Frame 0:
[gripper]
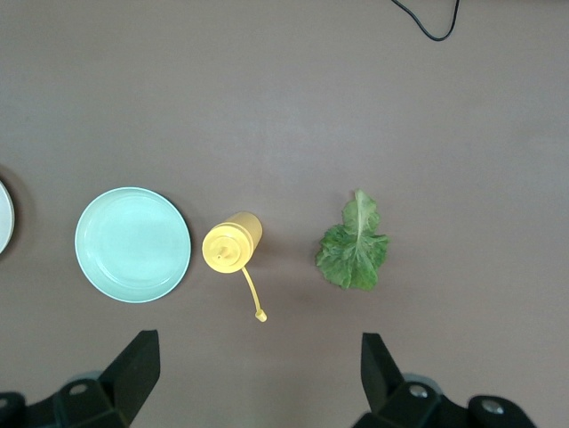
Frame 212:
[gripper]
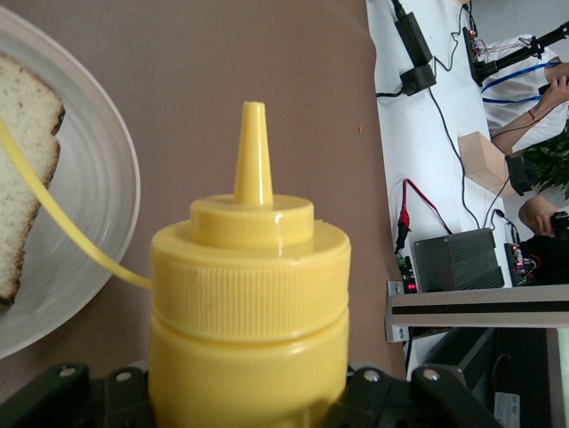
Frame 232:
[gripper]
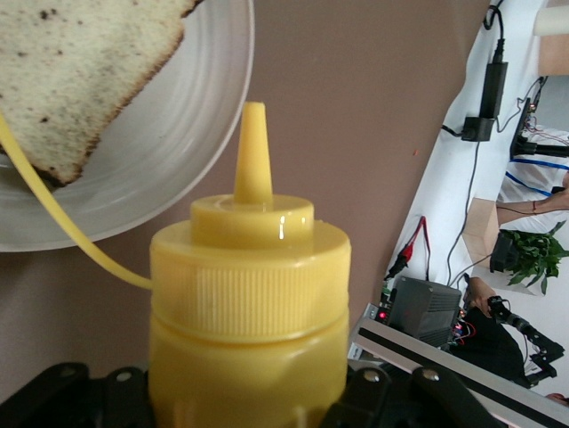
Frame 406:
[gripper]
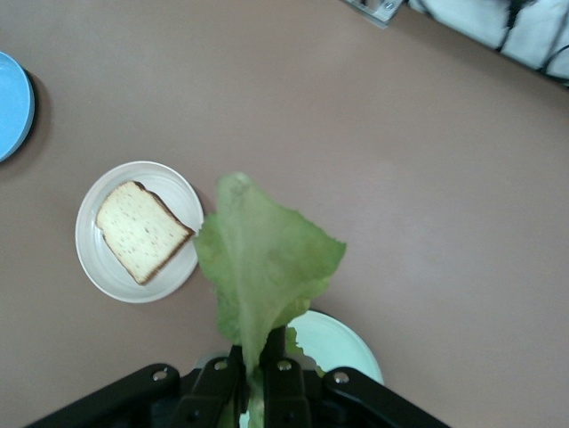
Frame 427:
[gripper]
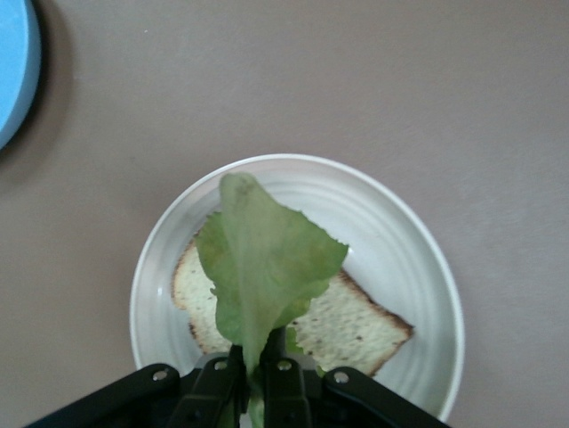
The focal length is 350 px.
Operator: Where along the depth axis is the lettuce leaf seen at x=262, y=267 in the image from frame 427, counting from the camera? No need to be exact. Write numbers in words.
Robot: one hundred twenty-seven millimetres
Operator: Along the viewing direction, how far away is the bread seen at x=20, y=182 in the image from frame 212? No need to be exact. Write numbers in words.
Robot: one hundred ninety millimetres
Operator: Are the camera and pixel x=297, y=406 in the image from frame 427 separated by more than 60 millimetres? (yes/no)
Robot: yes
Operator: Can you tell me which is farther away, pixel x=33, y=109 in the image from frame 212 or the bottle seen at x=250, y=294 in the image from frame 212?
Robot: pixel x=33, y=109 in the image from frame 212
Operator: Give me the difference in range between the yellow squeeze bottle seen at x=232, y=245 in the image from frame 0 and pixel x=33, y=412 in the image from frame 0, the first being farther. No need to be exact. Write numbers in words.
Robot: three hundred twenty-two millimetres
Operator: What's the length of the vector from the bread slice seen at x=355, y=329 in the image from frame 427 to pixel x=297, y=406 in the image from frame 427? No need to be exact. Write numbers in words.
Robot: one hundred twelve millimetres
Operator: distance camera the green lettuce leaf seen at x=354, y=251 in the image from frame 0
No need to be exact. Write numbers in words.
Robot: five hundred eighty-one millimetres
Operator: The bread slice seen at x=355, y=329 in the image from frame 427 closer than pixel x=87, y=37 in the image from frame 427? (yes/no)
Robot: yes
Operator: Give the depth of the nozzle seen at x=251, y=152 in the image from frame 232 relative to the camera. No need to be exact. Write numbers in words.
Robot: ninety-seven millimetres
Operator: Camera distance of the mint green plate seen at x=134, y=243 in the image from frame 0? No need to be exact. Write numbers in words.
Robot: five hundred ninety-five millimetres
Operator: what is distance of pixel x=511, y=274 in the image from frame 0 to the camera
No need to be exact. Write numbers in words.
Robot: five hundred ninety-five millimetres
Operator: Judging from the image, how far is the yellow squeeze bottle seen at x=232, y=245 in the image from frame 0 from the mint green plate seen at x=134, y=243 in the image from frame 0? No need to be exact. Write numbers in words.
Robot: two hundred sixty-one millimetres
